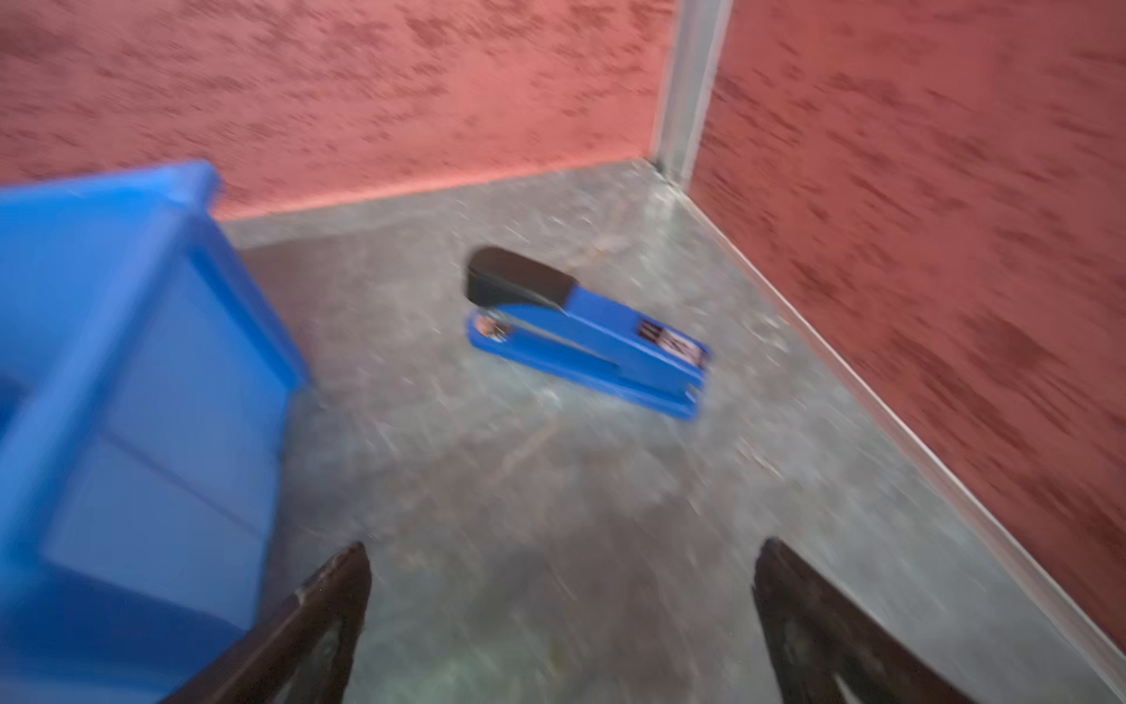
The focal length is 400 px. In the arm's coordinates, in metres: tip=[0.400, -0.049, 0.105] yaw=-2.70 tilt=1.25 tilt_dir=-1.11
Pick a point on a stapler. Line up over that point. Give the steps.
Stapler: pixel (541, 321)
Where the gripper would land: (566, 651)
Gap right in the image: about -0.012 m
Gap up in the image: about 0.134 m
Image right, in the arm's axes = (cos(yaw), sin(yaw)) = (cos(-2.70), sin(-2.70)) = (-0.904, -0.427)
Image up, in the arm's axes = (-sin(yaw), cos(yaw)) = (0.427, -0.904)
Move = gap right * image right + gap up * image up = -0.012 * (-0.904, -0.427) + 0.134 * (0.427, -0.904) = (0.068, -0.116) m
New position = tip + move = (0.400, -0.049) + (0.068, -0.116) = (0.468, -0.165) m
Distance to move = sqrt(0.068^2 + (-0.116)^2) = 0.134 m
Already lined up (within 0.02 m)? 0.134 >= 0.02, so no
